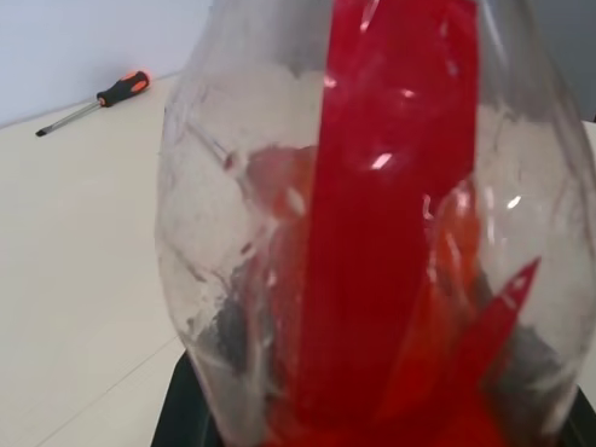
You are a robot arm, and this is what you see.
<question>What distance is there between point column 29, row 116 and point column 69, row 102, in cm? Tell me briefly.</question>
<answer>5.6 centimetres or so.</answer>
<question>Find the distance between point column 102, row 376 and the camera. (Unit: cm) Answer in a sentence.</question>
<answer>That's 27.3 centimetres.</answer>
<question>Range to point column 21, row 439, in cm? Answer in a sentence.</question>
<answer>It's roughly 24.2 centimetres from the lens.</answer>
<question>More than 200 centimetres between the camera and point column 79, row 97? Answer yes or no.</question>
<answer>No.</answer>
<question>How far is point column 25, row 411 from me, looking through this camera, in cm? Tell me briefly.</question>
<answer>25.6 centimetres from the camera.</answer>
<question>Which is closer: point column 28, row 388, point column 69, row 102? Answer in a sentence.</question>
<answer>Point column 28, row 388 sits closer.</answer>
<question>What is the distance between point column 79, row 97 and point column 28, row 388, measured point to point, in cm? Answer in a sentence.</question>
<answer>It's about 47.7 centimetres.</answer>
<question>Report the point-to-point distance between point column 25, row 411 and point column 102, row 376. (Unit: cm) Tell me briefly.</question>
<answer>Estimated: 4.0 centimetres.</answer>
